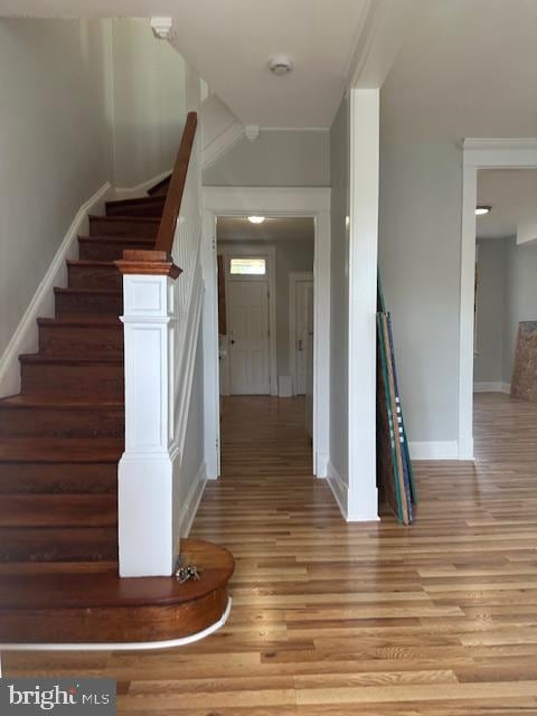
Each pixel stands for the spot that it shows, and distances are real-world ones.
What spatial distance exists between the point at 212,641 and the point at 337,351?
1.94m

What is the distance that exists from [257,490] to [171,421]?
5.30 ft

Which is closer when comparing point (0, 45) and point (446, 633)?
point (446, 633)

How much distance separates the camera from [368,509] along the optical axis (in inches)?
106

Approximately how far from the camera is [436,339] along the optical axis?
3.80 meters

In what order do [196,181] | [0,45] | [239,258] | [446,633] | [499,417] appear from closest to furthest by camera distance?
[446,633] → [0,45] → [196,181] → [499,417] → [239,258]

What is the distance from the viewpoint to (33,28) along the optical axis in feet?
8.40

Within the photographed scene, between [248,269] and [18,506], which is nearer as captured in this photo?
[18,506]

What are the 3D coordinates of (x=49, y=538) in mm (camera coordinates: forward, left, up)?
(1838, 880, -727)

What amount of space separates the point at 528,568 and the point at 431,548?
43 centimetres

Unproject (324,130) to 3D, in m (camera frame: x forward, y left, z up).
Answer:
(3.40, -0.42, 1.69)

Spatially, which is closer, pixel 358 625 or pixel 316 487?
pixel 358 625

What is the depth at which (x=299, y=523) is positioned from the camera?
8.73 ft

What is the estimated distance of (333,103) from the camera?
9.73 feet

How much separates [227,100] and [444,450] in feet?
10.2

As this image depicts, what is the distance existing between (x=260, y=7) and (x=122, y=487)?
2130 mm

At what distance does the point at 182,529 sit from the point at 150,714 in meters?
1.08

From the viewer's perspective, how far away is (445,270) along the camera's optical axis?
12.4ft

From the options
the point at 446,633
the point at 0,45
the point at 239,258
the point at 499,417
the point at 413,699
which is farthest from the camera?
the point at 239,258

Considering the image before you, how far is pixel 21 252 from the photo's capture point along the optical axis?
2.48 m

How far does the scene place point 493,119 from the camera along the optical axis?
3301 mm

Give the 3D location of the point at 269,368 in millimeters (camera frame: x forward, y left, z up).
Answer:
(7770, -10, -181)

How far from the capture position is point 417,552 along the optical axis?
7.57 feet
